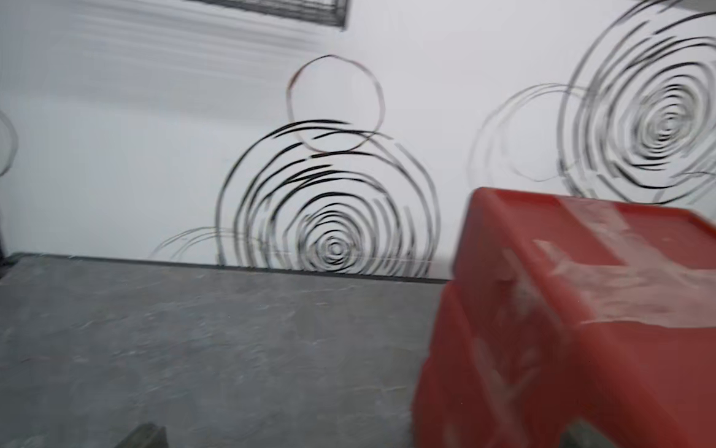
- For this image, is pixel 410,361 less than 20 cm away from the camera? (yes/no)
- No
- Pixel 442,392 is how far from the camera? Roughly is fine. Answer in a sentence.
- The distance between the lens and pixel 442,392 is 32 cm.
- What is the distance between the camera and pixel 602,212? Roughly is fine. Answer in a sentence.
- Along the camera's viewing axis, pixel 602,212 is 29 cm out.
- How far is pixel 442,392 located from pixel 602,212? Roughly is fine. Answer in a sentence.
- The Euclidean distance from pixel 442,392 to pixel 602,212 measures 17 cm.
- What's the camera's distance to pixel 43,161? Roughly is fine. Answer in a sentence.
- Along the camera's viewing axis, pixel 43,161 is 50 cm out.
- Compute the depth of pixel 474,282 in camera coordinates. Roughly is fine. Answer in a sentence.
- Along the camera's viewing axis, pixel 474,282 is 28 cm out.
